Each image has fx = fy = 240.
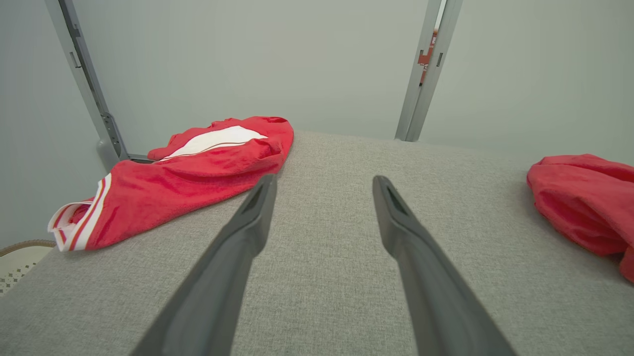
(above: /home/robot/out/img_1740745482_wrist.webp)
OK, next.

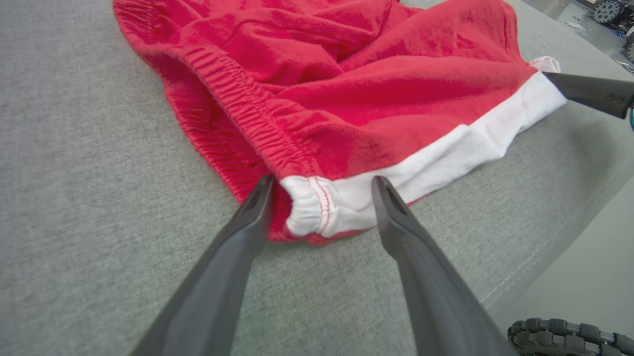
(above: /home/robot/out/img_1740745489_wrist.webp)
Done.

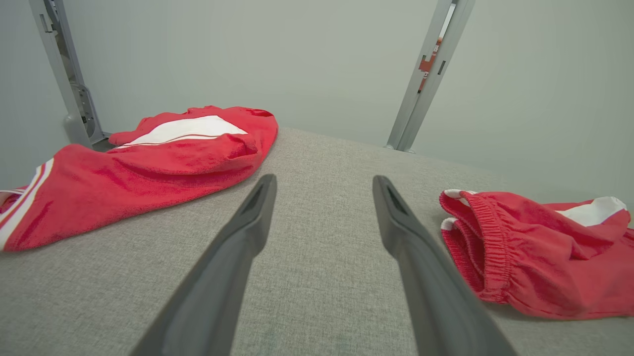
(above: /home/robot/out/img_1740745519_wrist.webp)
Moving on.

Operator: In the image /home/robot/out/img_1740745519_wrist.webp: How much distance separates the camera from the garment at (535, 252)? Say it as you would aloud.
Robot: Nineteen centimetres.
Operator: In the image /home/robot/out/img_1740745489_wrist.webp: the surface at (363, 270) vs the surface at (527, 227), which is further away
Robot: The surface at (527, 227).
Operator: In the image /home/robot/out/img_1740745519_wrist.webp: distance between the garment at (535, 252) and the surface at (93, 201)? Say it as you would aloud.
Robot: Thirty-seven centimetres.
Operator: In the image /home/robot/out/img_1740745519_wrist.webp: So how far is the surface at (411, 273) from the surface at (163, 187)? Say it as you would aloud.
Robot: Twenty-four centimetres.
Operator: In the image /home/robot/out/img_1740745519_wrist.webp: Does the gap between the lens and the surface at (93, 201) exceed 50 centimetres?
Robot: No.
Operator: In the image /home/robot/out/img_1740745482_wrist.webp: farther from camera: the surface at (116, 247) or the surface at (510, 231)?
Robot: The surface at (510, 231).
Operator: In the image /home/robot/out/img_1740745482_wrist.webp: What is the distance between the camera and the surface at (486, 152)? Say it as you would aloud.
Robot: Forty-four centimetres.
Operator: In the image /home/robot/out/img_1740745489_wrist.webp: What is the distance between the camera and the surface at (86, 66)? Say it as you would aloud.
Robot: Thirteen centimetres.
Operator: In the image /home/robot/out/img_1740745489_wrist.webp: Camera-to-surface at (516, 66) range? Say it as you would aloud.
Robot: Eighteen centimetres.
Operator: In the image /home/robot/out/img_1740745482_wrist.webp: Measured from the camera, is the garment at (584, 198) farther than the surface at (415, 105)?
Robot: No.
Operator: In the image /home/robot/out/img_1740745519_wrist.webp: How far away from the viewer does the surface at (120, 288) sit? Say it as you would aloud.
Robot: Seventeen centimetres.
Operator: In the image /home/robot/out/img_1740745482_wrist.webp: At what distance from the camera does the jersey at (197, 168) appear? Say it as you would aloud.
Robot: Twenty-eight centimetres.
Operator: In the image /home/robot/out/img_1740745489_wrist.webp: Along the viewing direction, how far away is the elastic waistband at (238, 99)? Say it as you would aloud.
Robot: Ten centimetres.
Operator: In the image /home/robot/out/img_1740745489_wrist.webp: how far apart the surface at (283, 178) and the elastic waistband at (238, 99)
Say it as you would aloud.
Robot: Four centimetres.
